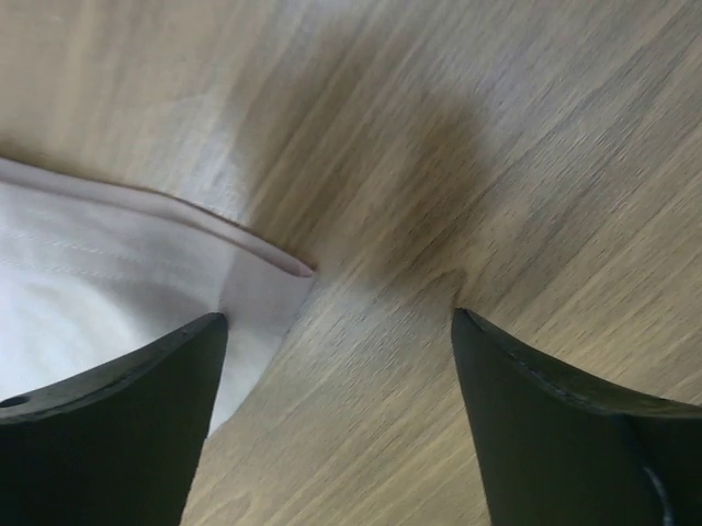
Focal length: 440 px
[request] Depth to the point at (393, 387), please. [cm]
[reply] 17.0 centimetres
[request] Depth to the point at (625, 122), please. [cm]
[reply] 12.3 centimetres
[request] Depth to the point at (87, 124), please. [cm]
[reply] 12.7 centimetres
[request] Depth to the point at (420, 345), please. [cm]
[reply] 16.1 centimetres
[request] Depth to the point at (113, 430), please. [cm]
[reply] 8.1 centimetres
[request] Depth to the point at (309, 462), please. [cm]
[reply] 19.1 centimetres
